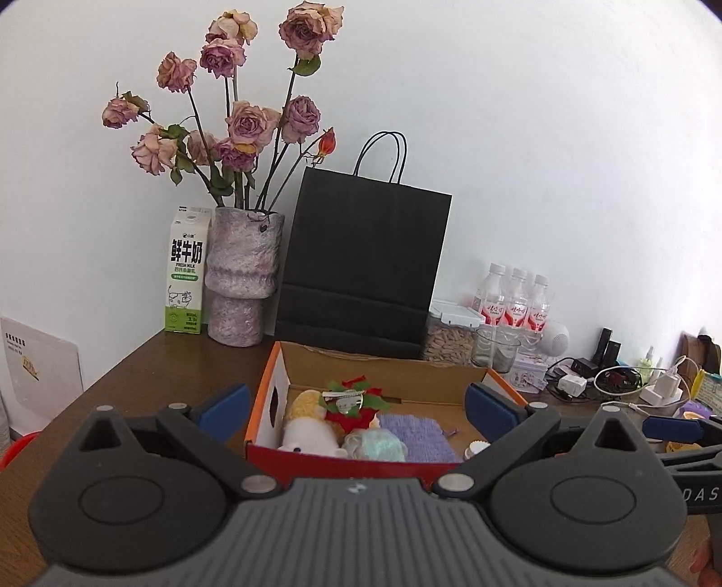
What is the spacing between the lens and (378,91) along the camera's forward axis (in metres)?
0.585

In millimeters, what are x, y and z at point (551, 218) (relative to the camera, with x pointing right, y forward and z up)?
(443, 667, 193)

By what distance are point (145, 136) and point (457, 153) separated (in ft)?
1.884

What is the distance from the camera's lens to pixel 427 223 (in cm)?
54.0

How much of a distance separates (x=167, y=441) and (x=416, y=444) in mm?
351

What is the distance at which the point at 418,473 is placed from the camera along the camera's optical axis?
0.842 feet

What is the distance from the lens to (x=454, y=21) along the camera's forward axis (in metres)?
0.545

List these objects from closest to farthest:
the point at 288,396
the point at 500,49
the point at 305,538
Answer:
the point at 305,538, the point at 288,396, the point at 500,49

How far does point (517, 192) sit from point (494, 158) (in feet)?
0.292

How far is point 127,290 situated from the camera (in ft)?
2.107

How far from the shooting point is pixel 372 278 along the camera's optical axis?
22.14 inches

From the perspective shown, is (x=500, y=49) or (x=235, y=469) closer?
(x=235, y=469)

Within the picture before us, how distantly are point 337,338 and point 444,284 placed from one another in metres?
0.260

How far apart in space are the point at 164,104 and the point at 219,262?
41.2 centimetres

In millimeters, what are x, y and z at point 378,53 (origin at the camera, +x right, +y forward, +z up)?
(42, 563, 517)

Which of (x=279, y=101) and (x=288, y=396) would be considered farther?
(x=279, y=101)

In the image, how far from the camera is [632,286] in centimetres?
72.4

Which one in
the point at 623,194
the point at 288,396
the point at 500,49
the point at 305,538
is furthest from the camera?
the point at 623,194

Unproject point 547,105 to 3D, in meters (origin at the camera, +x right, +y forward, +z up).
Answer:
(0.445, 0.603, 0.462)

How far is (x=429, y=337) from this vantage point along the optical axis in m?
0.597

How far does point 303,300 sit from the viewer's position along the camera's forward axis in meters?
0.564

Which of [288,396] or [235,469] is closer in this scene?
[235,469]

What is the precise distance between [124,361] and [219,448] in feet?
1.579
